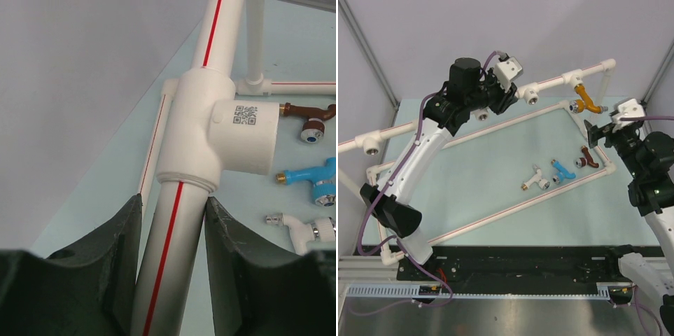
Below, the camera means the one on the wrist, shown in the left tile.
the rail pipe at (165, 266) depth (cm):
12.6
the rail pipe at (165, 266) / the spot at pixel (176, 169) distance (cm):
4.6
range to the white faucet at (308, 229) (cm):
42.8
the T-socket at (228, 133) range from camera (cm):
13.3
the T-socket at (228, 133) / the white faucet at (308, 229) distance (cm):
37.4
